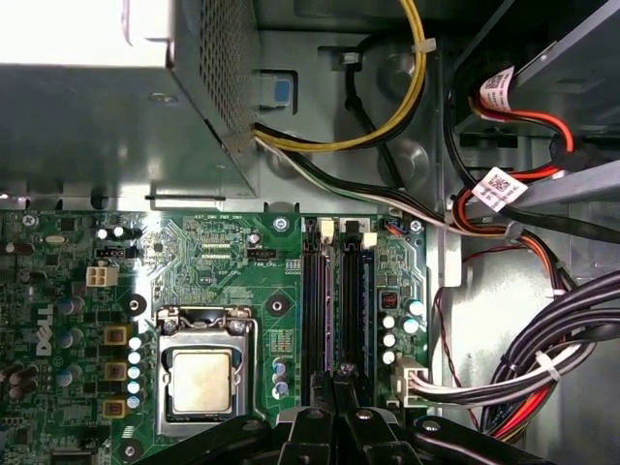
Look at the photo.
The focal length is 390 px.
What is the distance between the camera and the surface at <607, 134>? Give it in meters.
0.214m.
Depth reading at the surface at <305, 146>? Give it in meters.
0.184m.
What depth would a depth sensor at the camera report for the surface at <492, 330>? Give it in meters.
0.225m.
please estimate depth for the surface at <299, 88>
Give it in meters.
0.223m.
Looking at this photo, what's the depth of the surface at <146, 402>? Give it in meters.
0.198m.
